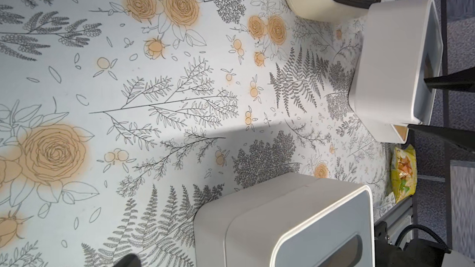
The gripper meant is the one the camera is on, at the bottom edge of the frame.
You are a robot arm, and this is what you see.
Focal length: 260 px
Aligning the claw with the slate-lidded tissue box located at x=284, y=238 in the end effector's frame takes 1.8 centimetres to the right and 8.2 centimetres down.
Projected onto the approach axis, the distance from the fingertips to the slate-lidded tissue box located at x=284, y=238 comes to 7.8 centimetres.
